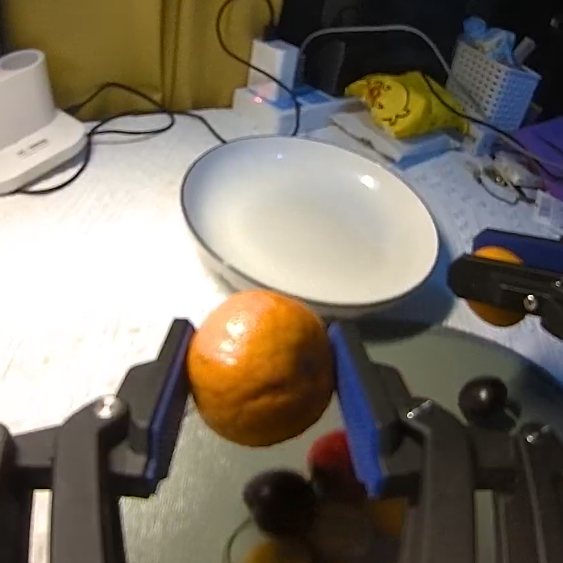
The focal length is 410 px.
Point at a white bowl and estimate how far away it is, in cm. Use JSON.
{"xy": [313, 223], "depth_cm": 29.0}
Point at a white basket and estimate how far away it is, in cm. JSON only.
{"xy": [502, 90], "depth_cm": 42.6}
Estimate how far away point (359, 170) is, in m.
0.327
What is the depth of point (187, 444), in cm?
16.0
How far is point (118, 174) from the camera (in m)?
0.307
